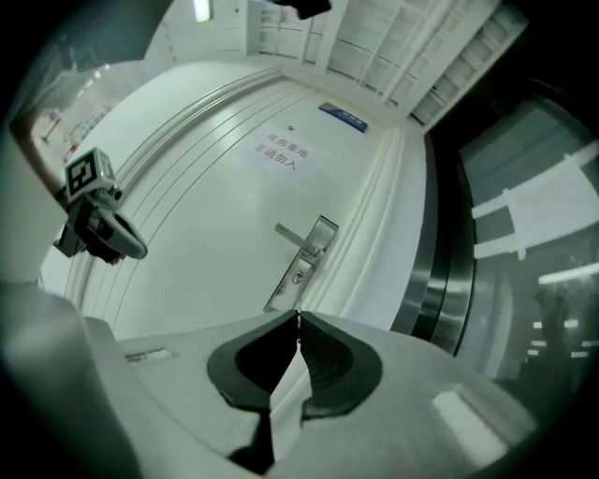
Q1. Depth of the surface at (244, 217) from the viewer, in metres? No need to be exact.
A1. 0.40 metres.

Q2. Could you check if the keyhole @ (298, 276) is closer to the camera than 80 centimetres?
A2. Yes.

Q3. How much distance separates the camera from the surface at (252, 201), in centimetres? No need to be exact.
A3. 42 centimetres.

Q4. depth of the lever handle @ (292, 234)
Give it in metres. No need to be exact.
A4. 0.35 metres.

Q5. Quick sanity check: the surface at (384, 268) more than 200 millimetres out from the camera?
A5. Yes.

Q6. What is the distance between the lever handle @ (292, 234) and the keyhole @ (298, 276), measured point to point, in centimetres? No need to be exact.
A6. 12 centimetres.

